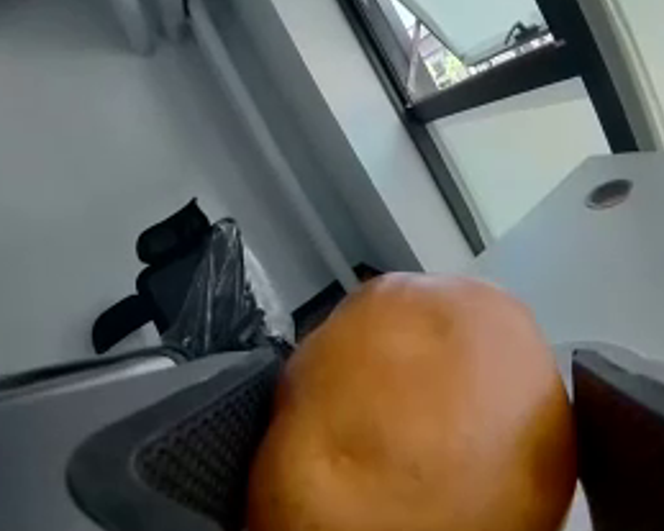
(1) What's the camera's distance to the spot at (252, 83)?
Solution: Approx. 2.016 meters.
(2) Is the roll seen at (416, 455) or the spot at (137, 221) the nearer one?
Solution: The roll seen at (416, 455).
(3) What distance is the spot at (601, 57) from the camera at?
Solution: Approx. 0.607 meters.
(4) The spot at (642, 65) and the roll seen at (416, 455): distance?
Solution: Approx. 0.960 meters.
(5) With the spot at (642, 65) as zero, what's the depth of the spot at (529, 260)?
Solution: Approx. -0.171 meters.
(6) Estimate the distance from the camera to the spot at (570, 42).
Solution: Approx. 0.647 meters.
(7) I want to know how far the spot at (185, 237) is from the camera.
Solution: Approx. 1.593 meters.
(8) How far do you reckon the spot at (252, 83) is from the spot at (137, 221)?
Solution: Approx. 1.063 meters.
